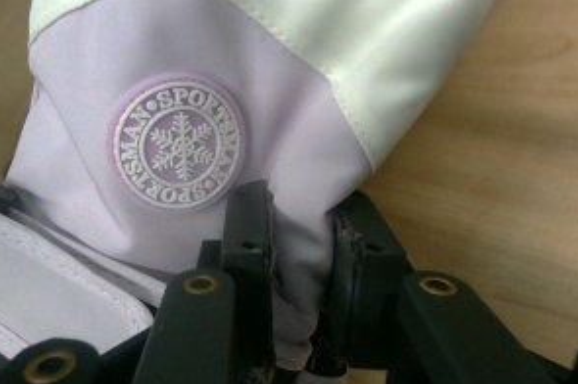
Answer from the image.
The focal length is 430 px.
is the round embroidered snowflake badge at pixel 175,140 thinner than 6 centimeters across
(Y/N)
Y.
